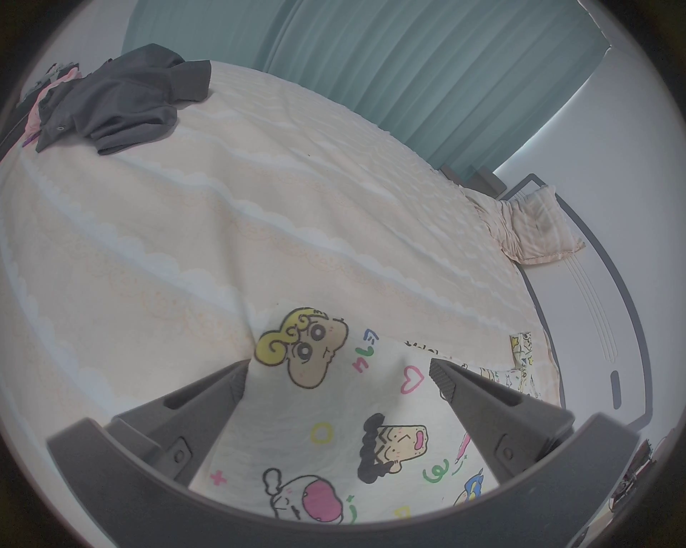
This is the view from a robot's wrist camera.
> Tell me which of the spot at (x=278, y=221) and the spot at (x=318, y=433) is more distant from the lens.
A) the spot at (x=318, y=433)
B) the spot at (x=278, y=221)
B
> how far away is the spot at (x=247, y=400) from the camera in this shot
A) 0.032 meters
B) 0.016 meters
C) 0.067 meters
C
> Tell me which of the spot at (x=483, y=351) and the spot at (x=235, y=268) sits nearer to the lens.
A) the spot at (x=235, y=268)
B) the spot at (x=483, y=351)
A
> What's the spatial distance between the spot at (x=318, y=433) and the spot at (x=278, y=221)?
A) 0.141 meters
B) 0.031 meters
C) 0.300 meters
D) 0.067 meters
A
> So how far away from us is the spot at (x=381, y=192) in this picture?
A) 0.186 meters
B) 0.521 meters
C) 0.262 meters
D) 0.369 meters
C
